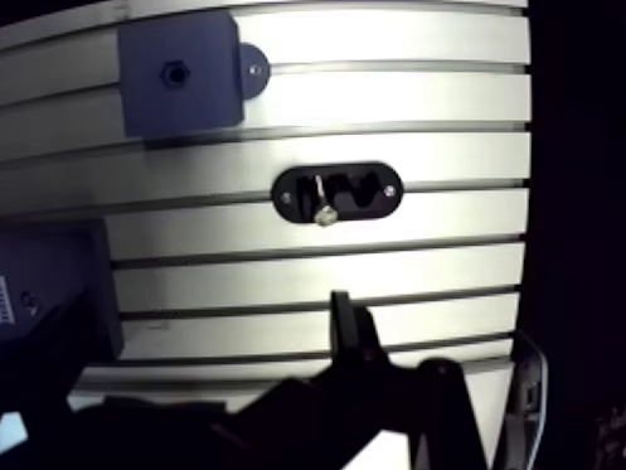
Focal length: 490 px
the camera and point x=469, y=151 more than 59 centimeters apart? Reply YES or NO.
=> NO
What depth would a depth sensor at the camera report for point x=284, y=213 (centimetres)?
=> approximately 37.9 centimeters
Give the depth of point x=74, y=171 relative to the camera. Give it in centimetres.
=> approximately 36.9 centimeters
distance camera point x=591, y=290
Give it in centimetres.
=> approximately 151.2 centimeters
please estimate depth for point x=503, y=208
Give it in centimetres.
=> approximately 39.9 centimeters
